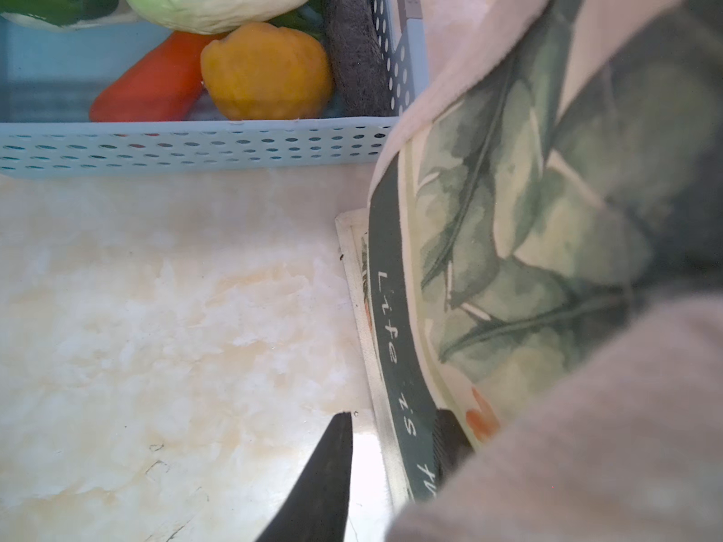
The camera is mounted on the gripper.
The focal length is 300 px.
After a vertical flip of this frame, where would the blue basket near x=30, y=77 appear: left or right?

left

Is the cabbage near x=187, y=21 more or less of a hazard to an arm working on the right side of the view than to one on the left?

less

